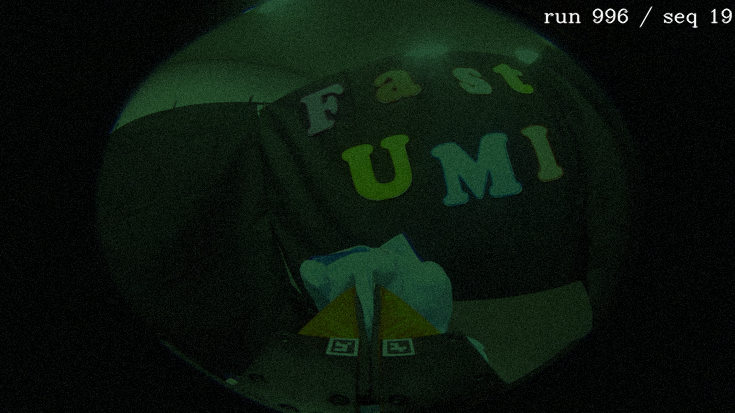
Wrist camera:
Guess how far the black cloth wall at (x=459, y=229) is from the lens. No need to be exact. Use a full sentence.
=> The distance between the lens and the black cloth wall at (x=459, y=229) is 76 cm.
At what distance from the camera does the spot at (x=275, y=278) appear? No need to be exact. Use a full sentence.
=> The distance between the lens and the spot at (x=275, y=278) is 85 cm.
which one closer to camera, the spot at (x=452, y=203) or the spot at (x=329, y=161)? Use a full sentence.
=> Comparing how far the spot at (x=452, y=203) and the spot at (x=329, y=161) are from the camera, the nearer is the spot at (x=452, y=203).
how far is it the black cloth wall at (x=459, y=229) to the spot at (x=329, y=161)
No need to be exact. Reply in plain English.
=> Straight-line distance, the black cloth wall at (x=459, y=229) to the spot at (x=329, y=161): 71 cm.
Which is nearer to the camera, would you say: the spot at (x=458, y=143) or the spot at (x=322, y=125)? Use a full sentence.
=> Between the spot at (x=458, y=143) and the spot at (x=322, y=125), the one closer to the camera is the spot at (x=458, y=143).
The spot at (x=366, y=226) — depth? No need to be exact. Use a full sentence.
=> From the viewpoint of this photo, the spot at (x=366, y=226) is 89 cm away.
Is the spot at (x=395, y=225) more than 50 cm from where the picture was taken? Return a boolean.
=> true
